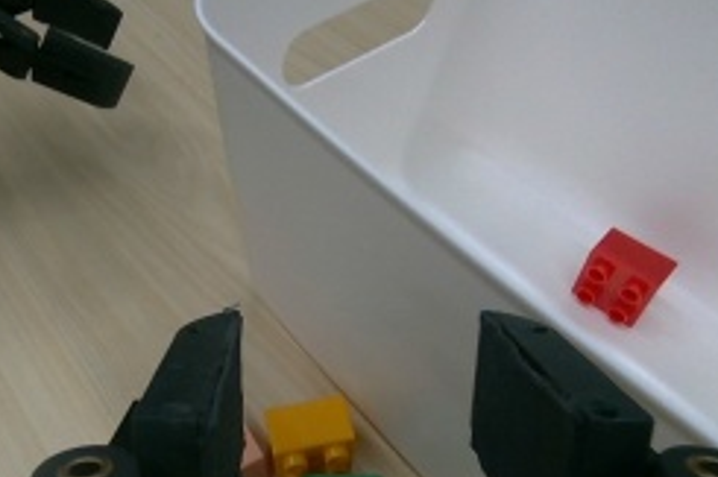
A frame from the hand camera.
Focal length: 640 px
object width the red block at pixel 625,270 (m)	0.031
